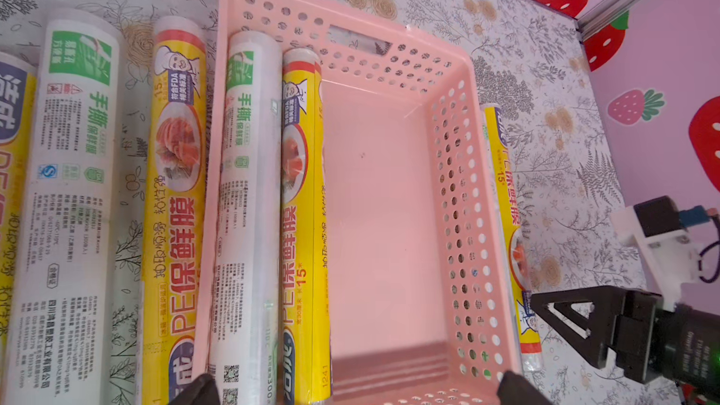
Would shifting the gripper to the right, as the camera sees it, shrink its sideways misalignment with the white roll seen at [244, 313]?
no
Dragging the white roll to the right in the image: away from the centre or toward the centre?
toward the centre
